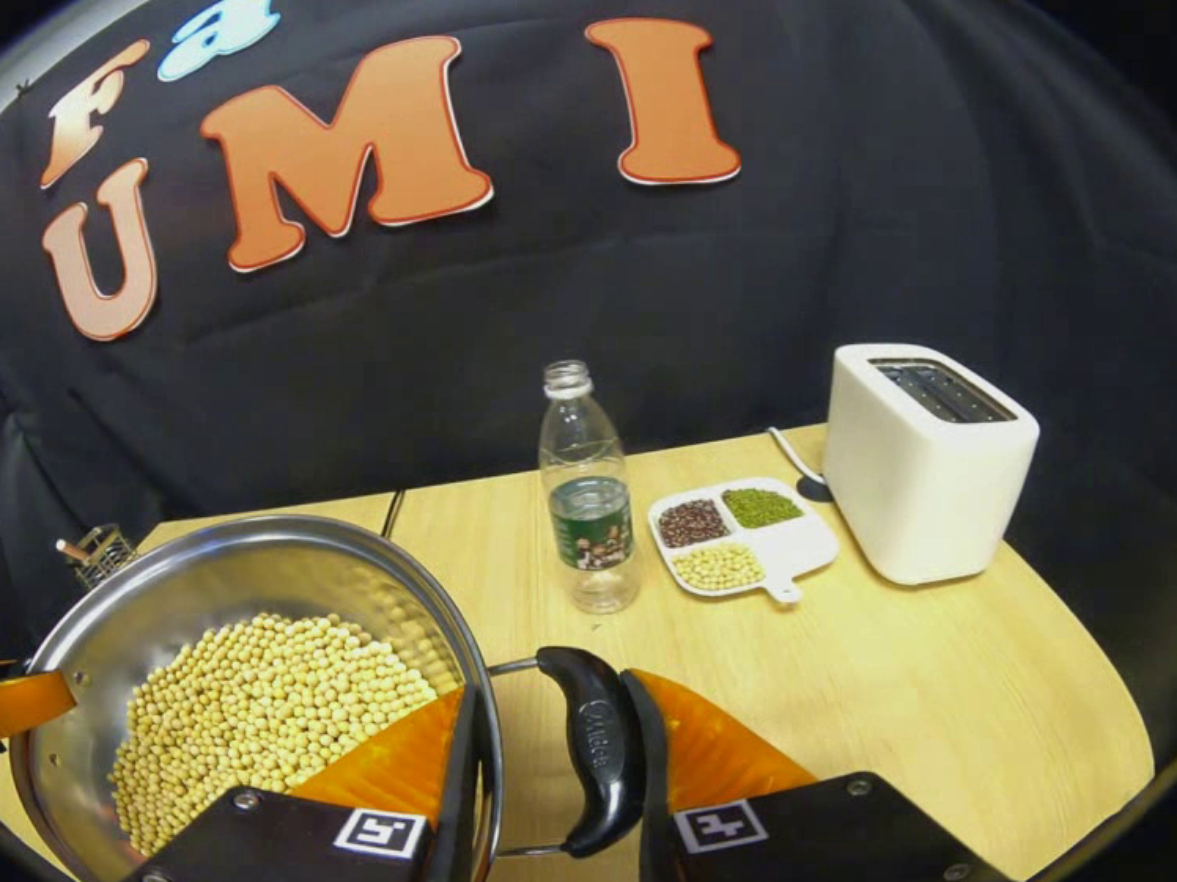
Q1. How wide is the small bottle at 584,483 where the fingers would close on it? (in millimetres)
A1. around 62 mm

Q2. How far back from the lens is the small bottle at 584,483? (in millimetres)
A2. around 360 mm

